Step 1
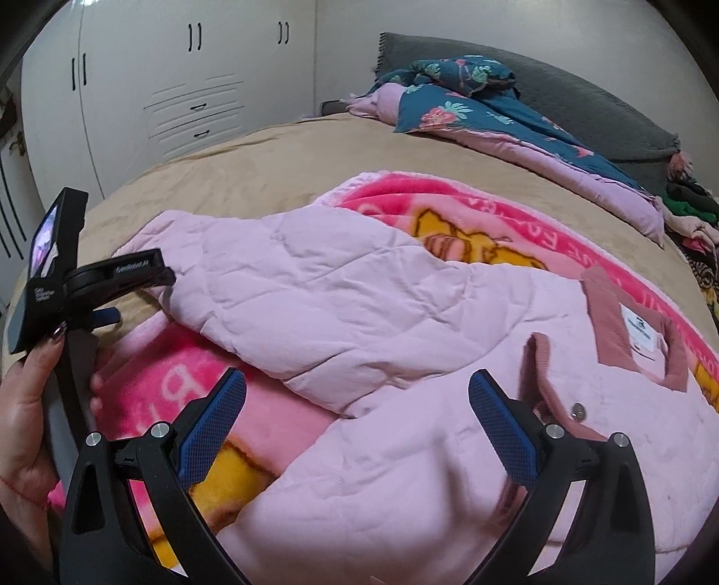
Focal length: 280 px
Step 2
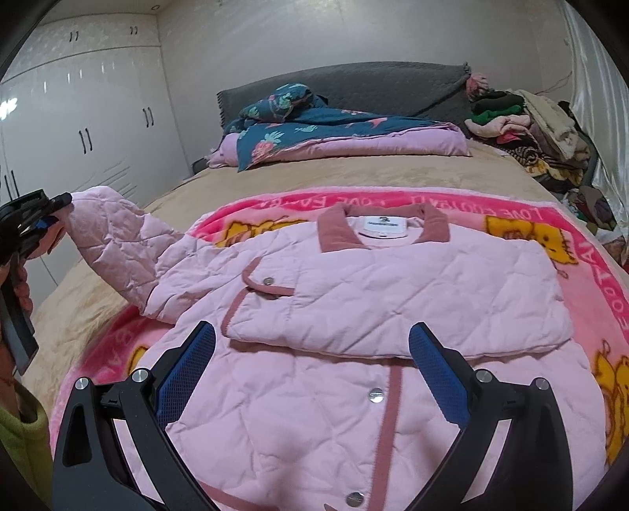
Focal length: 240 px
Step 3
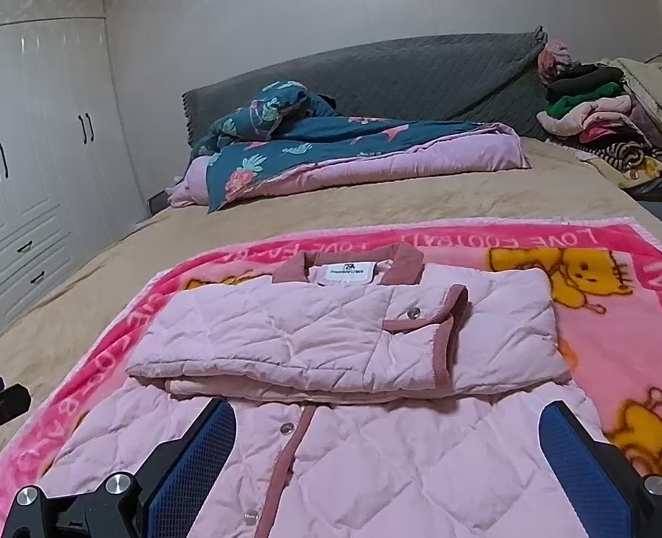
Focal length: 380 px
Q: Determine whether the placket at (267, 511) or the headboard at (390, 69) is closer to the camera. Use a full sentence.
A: When the placket at (267, 511) and the headboard at (390, 69) are compared by distance to the camera, the closer is the placket.
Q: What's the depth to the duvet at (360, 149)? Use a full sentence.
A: The z-distance from the camera to the duvet at (360, 149) is 53.1 inches.
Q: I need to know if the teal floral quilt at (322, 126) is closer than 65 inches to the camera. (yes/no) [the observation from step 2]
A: Yes
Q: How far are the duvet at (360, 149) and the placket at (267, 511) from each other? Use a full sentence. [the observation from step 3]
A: The direct distance between the duvet at (360, 149) and the placket at (267, 511) works out to 50.4 inches.
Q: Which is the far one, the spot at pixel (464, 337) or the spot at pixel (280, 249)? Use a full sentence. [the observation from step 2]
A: Between the spot at pixel (464, 337) and the spot at pixel (280, 249), the one lying at greater depth is the spot at pixel (280, 249).
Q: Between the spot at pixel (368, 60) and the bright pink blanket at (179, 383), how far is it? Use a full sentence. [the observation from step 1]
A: The real-world distance between the bright pink blanket at (179, 383) and the spot at pixel (368, 60) is approximately 95.4 inches.
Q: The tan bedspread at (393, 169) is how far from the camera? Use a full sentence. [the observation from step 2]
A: The picture puts the tan bedspread at (393, 169) at a depth of 32.0 inches.
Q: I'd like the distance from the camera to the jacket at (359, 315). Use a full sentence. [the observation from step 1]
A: The distance from the camera to the jacket at (359, 315) is 7.5 inches.
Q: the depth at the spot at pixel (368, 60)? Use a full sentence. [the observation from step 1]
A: The spot at pixel (368, 60) is at a depth of 63.4 inches.
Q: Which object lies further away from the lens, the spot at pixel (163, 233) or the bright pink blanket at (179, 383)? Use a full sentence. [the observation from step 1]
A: As for the spot at pixel (163, 233) and the bright pink blanket at (179, 383), the farther away is the spot at pixel (163, 233).
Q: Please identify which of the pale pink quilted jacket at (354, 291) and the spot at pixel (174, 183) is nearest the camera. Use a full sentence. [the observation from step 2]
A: Of the pale pink quilted jacket at (354, 291) and the spot at pixel (174, 183), nearest the camera position is the pale pink quilted jacket at (354, 291).
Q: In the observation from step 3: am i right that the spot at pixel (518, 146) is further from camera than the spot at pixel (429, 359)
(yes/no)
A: Yes
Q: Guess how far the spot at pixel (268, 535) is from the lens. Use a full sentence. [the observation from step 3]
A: From the lens, the spot at pixel (268, 535) is about 8.7 inches away.
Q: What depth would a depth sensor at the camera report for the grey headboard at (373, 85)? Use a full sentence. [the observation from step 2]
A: The camera sees the grey headboard at (373, 85) at a depth of 56.8 inches.
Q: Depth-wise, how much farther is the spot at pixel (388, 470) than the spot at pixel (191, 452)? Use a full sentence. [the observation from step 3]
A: The depth of the spot at pixel (388, 470) minus the depth of the spot at pixel (191, 452) comes out to 6.7 inches.
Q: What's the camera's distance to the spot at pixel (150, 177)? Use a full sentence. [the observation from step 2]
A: From where the picture was taken, the spot at pixel (150, 177) is about 78.6 inches away.
